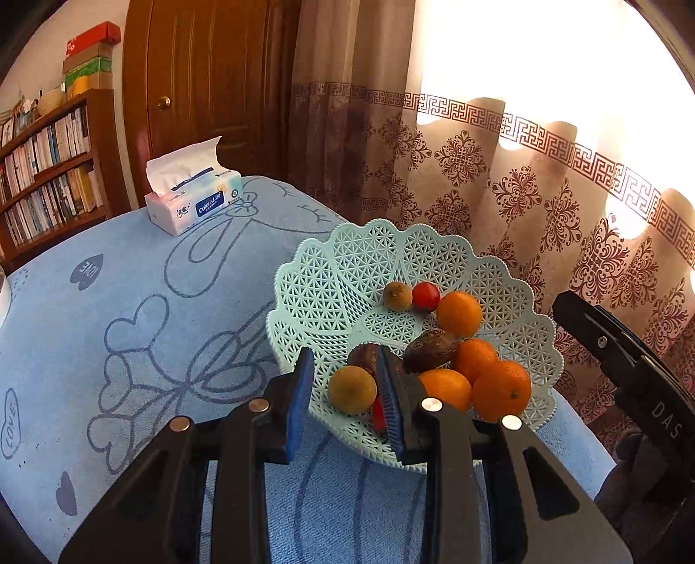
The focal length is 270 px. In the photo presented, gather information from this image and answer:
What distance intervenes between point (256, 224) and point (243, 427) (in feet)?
0.968

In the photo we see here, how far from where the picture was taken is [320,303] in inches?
8.24

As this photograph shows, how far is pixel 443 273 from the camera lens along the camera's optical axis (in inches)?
9.83

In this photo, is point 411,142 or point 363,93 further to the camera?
point 363,93

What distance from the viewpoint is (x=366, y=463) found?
137 mm

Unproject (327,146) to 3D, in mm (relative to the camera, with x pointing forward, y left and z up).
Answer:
(825, 59, 476)

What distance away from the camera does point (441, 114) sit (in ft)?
1.603

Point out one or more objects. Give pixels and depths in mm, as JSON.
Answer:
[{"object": "counter", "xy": [130, 330], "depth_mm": 182}, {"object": "dark fruit", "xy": [430, 350], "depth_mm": 164}, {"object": "tissue box", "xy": [193, 202], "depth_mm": 298}, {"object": "small brown round fruit", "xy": [352, 389], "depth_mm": 132}, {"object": "oranges", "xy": [502, 391], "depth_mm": 126}, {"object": "curtain", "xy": [500, 182], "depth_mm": 396}]

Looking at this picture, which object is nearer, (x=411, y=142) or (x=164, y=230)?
(x=164, y=230)

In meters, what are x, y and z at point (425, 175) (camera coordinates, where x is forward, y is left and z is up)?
(0.592, -0.196, 0.271)

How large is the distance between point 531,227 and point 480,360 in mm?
458

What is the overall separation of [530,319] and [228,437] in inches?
9.07

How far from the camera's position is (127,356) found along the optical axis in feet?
0.538

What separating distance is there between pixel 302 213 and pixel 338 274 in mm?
161

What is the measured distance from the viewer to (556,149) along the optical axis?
0.340 metres

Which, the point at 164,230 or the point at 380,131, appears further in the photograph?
the point at 380,131

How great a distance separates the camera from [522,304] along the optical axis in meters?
0.200

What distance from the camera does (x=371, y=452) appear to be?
96 mm
